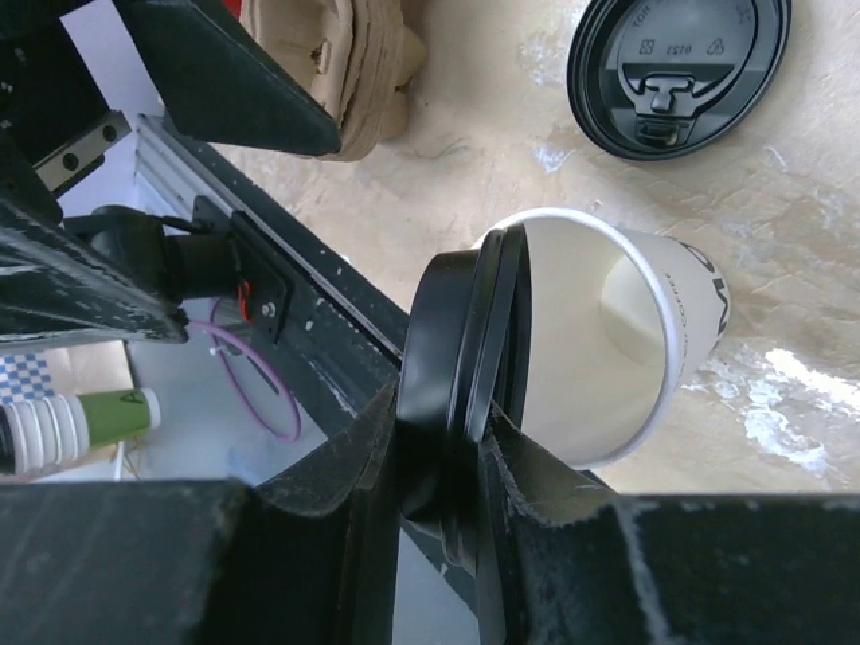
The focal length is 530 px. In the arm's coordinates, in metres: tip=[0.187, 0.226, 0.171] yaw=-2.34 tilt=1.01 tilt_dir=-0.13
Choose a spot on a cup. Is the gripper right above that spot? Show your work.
Cup: pixel (632, 305)
Where the gripper would land: (658, 336)
Offset right in the picture ≈ -0.013 m
Offset up in the picture ≈ 0.015 m
Picture right, in the arm's axes = (cos(yaw), sin(yaw)) = (cos(-2.34), sin(-2.34)) = (-0.696, -0.718)
Picture up, in the arm's axes = (-sin(yaw), cos(yaw)) = (0.718, -0.696)
Move = offset right × picture right + offset up × picture up = -0.013 × (-0.696, -0.718) + 0.015 × (0.718, -0.696) = (0.020, -0.001) m
New position = tip + move = (0.187, 0.226) + (0.020, -0.001) = (0.207, 0.225) m
Distance to move = √(0.020² + (-0.001)²) = 0.02002 m
Lined up (within 0.02 m)? 0.02002 ≥ 0.02, so no
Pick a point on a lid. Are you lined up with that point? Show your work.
Lid: pixel (664, 73)
Where the gripper would land: (658, 336)
Offset right in the picture ≈ 0.003 m
Offset up in the picture ≈ 0.122 m
Picture right, in the arm's axes = (cos(yaw), sin(yaw)) = (cos(-2.34), sin(-2.34)) = (-0.696, -0.718)
Picture up, in the arm's axes = (-sin(yaw), cos(yaw)) = (0.718, -0.696)
Move = offset right × picture right + offset up × picture up = 0.003 × (-0.696, -0.718) + 0.122 × (0.718, -0.696) = (0.086, -0.087) m
New position = tip + move = (0.187, 0.226) + (0.086, -0.087) = (0.273, 0.139) m
Distance to move = √(0.086² + (-0.087)²) = 0.122 m
Lined up (within 0.02 m)? 0.122 ≥ 0.02, so no
